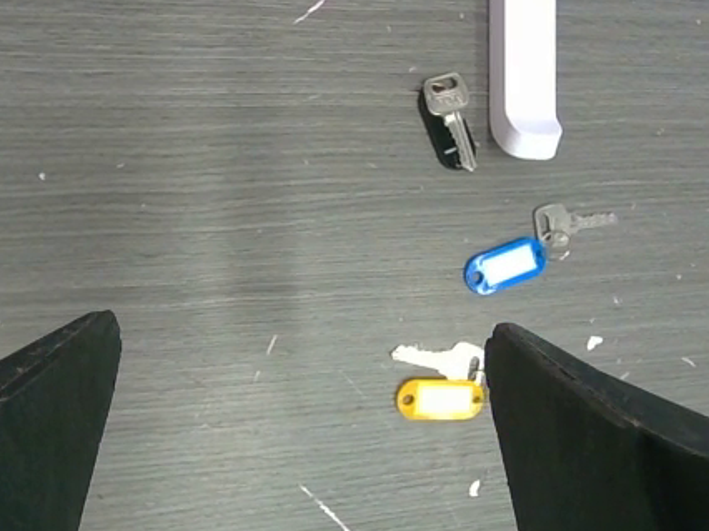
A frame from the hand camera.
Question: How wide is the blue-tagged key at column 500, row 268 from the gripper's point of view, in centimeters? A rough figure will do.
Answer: 2

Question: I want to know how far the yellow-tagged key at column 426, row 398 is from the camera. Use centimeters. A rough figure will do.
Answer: 34

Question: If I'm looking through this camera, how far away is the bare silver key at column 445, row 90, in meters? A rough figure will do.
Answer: 0.35

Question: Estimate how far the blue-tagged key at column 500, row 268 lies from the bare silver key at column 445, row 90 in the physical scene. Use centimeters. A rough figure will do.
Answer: 10

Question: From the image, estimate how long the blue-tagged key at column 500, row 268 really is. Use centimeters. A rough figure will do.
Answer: 5

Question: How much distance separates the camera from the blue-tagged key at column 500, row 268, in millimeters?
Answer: 351

